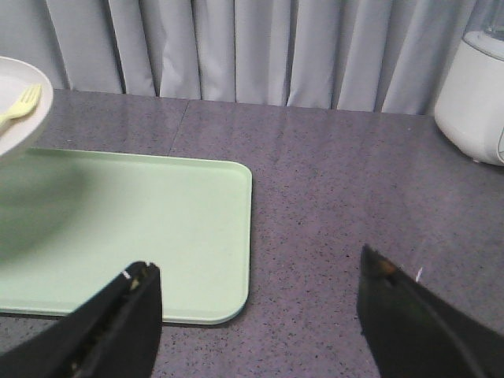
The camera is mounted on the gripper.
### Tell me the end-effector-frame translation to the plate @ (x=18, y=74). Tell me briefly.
The plate @ (x=18, y=74) is 26.5 centimeters left, 2.8 centimeters up and 35.3 centimeters forward.

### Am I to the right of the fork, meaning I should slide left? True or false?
true

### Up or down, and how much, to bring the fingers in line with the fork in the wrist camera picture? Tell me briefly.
Should be 0.5 centimeters up.

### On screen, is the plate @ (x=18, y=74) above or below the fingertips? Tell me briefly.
The plate @ (x=18, y=74) appears above the fingertips in the photo.

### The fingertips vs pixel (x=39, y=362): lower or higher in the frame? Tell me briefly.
In the frame, the fingertips appear higher than pixel (x=39, y=362).

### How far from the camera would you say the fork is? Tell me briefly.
Its depth is about 40.3 centimeters.

